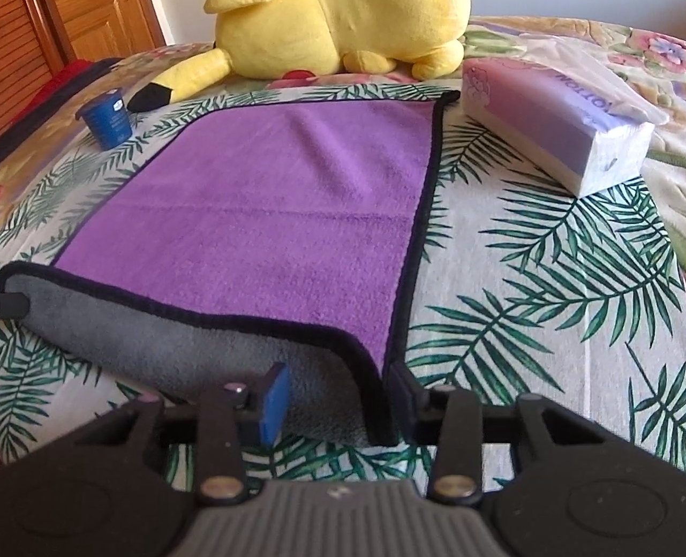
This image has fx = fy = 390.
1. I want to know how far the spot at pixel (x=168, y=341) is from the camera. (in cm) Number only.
19.4
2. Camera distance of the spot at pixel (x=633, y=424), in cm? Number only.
13.7
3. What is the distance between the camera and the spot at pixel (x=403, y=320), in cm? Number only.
19.4
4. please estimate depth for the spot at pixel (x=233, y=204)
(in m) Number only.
0.280
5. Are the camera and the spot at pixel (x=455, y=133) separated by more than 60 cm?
No
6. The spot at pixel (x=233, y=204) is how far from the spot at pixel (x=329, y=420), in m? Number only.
0.186
